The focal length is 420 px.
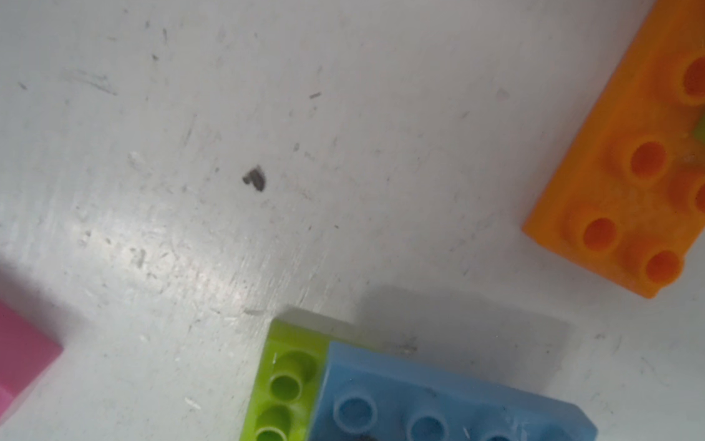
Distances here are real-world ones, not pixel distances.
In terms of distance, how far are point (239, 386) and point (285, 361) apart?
0.97 inches

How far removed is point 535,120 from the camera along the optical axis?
10.0 cm

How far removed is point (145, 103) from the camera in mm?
87

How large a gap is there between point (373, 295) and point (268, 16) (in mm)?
66

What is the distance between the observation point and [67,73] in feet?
0.274

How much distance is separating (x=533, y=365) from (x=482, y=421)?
0.034 meters

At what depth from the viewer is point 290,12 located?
8.6 cm

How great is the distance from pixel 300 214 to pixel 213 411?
0.061 meters

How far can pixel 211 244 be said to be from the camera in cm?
10.0

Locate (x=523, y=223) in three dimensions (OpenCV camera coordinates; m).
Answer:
(0.040, 0.001, 0.108)

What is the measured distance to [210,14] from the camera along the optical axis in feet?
0.275

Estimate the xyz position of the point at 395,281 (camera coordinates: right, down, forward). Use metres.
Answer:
(0.010, 0.014, 0.109)

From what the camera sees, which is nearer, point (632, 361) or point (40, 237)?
point (40, 237)

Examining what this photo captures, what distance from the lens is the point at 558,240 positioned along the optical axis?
103 millimetres

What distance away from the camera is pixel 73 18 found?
81 millimetres

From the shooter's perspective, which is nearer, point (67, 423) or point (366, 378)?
point (366, 378)

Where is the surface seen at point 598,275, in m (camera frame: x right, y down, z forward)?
(0.060, 0.013, 0.115)

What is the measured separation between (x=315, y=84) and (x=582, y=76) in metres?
0.057

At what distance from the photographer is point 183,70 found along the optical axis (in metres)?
0.086

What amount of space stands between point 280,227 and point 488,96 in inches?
2.13
